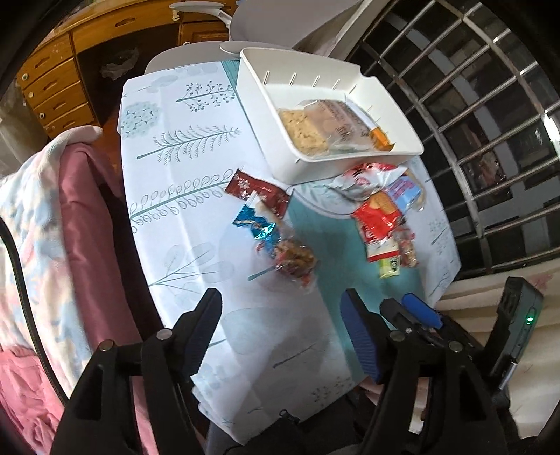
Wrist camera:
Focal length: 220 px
is the spot at pixel (x=390, y=265) more distant from the lens than the spot at pixel (x=158, y=210)
(Y/N)
Answer: Y
how about the spot at pixel (x=111, y=316), is it farther than 82 cm from the camera
(Y/N)
Answer: N
What is the distance between the camera and the spot at pixel (x=337, y=379)? Report lengths in cm. Just the number.
Answer: 26.7
